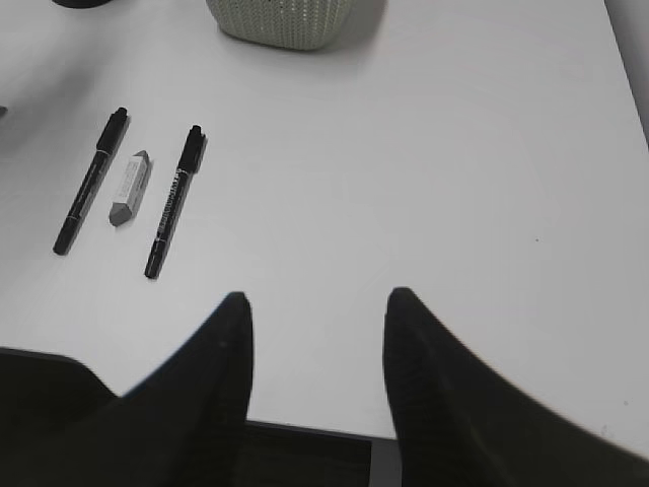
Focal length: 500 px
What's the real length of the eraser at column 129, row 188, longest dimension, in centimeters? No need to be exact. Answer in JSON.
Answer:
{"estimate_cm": 6}
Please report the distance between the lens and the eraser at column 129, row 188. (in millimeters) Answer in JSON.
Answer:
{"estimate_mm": 375}
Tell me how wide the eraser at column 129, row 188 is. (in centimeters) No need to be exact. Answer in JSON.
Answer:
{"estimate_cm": 2}
